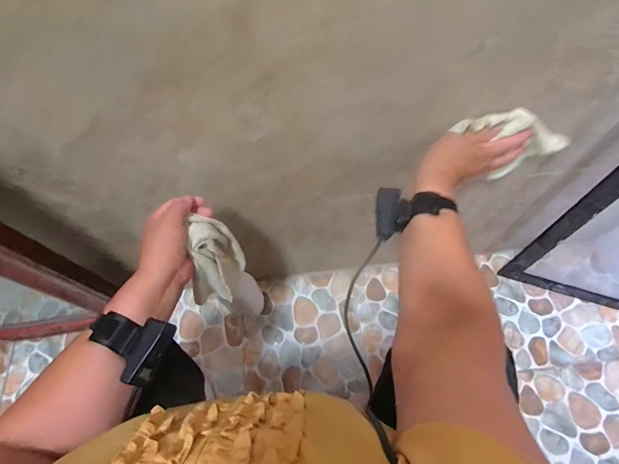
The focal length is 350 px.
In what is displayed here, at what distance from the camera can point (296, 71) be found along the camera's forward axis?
0.395 meters

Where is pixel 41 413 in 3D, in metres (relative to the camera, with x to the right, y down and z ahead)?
(-0.275, 0.186, 0.364)

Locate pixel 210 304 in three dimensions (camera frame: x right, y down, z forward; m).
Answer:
(-0.263, 0.193, 0.944)

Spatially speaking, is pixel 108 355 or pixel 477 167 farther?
pixel 477 167

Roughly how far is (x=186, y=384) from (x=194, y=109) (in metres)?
0.396

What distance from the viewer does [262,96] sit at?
0.421m

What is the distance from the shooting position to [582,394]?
2.730ft

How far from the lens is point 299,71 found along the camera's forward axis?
0.396 meters

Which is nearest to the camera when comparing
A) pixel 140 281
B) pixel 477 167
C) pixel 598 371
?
pixel 140 281

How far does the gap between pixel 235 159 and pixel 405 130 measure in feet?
0.810

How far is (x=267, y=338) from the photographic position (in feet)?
3.024

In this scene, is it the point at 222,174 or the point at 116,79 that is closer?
the point at 116,79

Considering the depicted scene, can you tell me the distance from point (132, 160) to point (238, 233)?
27.3 cm

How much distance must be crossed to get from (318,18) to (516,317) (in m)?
0.879

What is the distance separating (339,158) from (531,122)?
269 mm

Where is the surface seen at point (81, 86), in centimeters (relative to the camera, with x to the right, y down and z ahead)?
(-25.5, -16.2, 39.6)

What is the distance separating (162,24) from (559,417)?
1.061 m

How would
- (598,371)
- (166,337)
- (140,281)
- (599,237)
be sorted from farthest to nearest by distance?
1. (599,237)
2. (598,371)
3. (140,281)
4. (166,337)

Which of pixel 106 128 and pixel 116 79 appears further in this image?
pixel 106 128

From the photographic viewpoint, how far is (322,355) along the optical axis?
0.896 meters

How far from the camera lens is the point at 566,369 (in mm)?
848

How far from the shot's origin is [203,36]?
35.4 cm

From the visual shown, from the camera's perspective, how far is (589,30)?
0.390 meters
